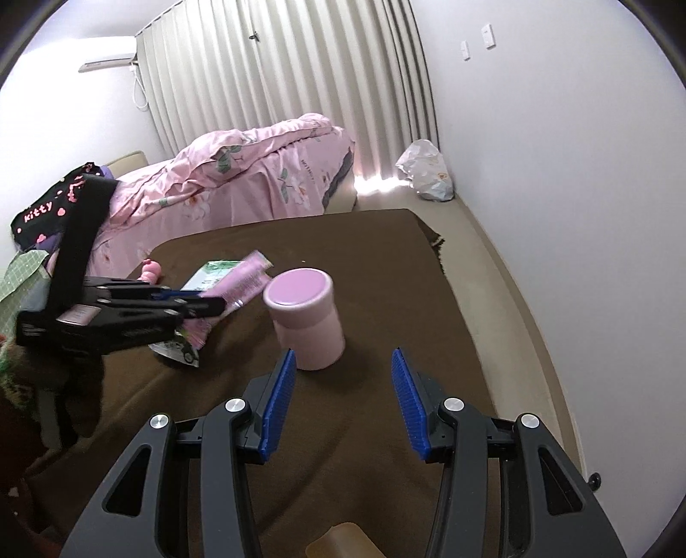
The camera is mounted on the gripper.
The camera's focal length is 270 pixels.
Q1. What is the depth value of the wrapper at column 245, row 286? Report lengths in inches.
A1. roughly 9.8in

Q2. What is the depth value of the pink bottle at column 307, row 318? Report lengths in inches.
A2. roughly 7.0in

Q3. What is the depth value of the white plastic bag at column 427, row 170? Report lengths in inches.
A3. roughly 63.0in

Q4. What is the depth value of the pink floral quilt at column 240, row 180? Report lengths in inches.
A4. roughly 21.2in

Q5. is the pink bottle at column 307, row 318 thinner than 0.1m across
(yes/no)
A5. yes

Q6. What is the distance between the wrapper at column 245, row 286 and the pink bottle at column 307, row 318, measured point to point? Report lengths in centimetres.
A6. roughly 10.4cm

